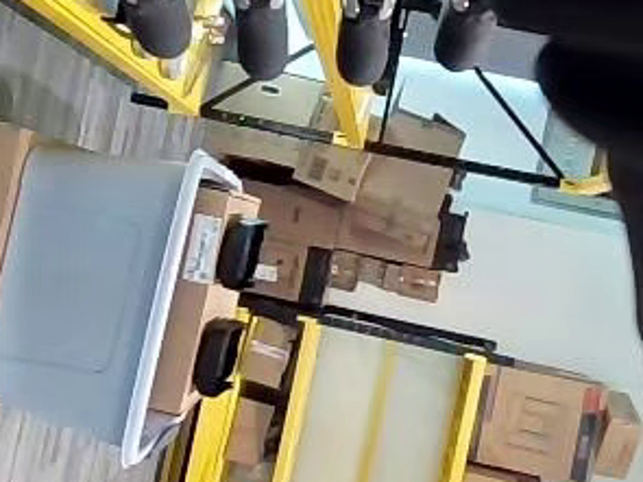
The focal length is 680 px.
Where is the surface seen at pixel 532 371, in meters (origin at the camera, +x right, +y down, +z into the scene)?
(0.836, 0.520, 2.669)

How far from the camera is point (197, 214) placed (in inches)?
41.40

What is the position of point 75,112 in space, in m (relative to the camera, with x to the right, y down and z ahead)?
(-0.555, -0.289, 1.512)

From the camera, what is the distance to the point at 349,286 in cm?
286.5

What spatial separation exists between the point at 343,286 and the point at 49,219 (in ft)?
6.190

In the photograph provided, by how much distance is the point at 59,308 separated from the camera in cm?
104.4

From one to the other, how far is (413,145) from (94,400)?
5.391ft

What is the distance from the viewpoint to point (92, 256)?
3.416 ft

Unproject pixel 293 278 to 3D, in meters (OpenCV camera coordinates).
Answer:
(-0.117, 0.157, 2.783)

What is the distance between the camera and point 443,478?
2767mm

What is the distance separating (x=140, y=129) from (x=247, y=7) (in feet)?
5.927

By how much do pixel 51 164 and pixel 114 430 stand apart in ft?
1.402

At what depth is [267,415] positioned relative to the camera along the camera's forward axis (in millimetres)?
2743

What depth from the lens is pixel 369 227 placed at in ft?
9.063

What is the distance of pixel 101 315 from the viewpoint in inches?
40.63

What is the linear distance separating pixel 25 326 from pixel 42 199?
200mm

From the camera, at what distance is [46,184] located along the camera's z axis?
106.2 cm
